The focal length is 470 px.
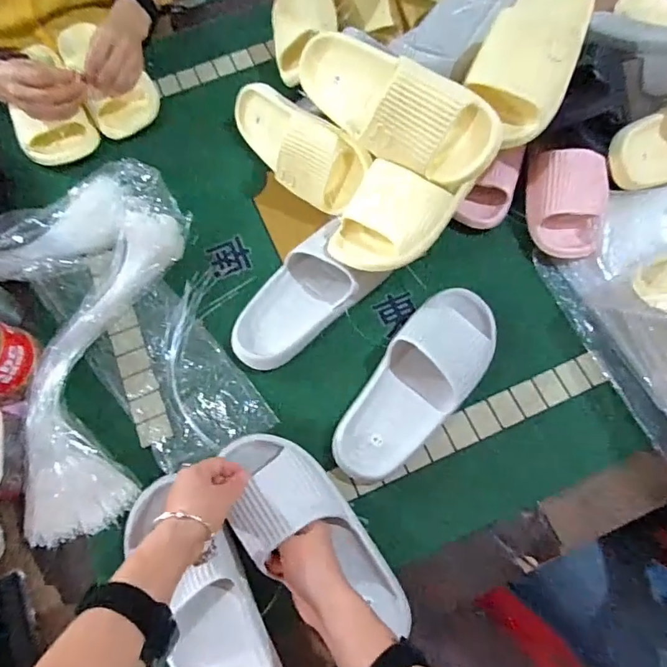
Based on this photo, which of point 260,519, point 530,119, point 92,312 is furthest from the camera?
point 92,312

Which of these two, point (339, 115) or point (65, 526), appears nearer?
point (65, 526)

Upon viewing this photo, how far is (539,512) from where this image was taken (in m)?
0.52

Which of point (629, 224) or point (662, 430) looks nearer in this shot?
point (662, 430)

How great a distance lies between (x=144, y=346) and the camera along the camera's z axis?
0.60 meters

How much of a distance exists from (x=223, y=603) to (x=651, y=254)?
63.8cm

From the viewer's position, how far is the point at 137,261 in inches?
23.36

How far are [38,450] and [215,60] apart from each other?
0.62m

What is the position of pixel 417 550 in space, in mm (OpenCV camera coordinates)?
(93, 241, 518)

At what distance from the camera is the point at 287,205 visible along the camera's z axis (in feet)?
2.19

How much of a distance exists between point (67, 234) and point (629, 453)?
2.424ft

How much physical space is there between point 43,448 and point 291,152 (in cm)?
44.6

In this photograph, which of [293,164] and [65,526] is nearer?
[65,526]

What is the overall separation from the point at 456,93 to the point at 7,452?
624 mm

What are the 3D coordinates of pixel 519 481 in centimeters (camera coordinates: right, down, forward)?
(21.3, 16.9, 53.5)

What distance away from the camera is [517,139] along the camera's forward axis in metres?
0.54

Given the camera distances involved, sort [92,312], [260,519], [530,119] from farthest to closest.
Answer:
[92,312] > [530,119] > [260,519]

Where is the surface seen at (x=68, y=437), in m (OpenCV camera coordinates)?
(-0.292, 0.115, 0.516)

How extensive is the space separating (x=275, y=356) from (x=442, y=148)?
30.9 cm

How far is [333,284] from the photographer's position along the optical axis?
593 millimetres

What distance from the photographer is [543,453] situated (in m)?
0.54

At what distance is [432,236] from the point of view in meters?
0.55

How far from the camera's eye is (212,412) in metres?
0.56
